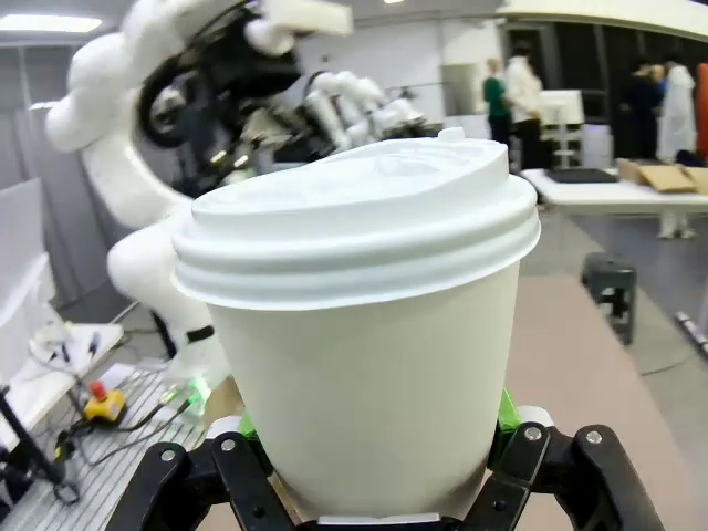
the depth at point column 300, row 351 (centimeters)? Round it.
Looks like 7 cm.

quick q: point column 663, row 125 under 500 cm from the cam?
Yep.

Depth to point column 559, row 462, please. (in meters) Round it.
0.09 m.

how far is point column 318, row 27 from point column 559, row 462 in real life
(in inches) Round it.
Estimated: 12 in.

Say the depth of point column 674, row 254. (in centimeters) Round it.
Roughly 239 cm from the viewpoint.

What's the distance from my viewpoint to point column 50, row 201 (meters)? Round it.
Roughly 2.62 m from the viewpoint.

